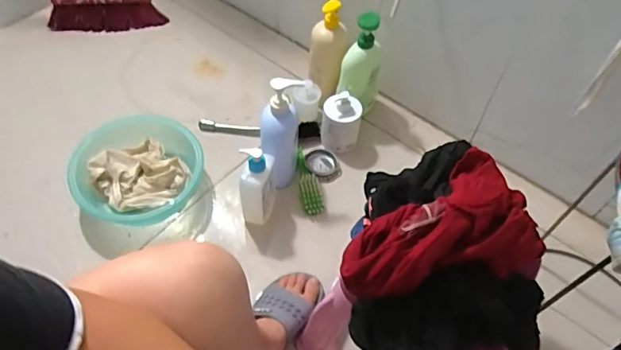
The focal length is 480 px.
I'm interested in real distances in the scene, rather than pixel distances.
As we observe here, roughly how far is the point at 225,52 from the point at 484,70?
70.6 cm

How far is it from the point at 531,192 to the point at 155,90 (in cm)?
94.3

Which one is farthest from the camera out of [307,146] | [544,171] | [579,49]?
[307,146]

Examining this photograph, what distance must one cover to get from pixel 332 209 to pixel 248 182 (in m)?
0.23

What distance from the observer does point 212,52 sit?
4.417 ft

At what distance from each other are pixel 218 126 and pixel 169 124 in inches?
5.25

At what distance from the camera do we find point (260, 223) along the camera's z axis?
1.01 metres

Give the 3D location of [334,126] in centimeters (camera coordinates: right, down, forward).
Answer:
(5.4, -10.9, 106.8)

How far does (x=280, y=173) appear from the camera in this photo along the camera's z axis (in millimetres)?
1022

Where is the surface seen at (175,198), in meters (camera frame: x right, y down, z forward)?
(-0.275, 0.048, 0.978)

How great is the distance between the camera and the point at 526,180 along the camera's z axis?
1.05 meters

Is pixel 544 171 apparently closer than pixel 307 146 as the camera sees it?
Yes

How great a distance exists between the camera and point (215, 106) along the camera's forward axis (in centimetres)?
123.6

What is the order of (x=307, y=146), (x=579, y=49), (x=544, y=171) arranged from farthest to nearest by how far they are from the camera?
(x=307, y=146) → (x=544, y=171) → (x=579, y=49)

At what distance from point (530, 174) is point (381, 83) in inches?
15.68

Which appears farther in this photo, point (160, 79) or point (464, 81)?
point (160, 79)

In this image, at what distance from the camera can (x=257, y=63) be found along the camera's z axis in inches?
53.84

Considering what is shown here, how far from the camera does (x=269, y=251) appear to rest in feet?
3.32

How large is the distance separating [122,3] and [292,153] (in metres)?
0.70

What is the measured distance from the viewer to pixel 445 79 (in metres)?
1.09

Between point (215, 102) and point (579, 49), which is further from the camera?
point (215, 102)

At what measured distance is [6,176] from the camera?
1.20 meters

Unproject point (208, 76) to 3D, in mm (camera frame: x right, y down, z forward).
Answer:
(-276, -265, 1296)
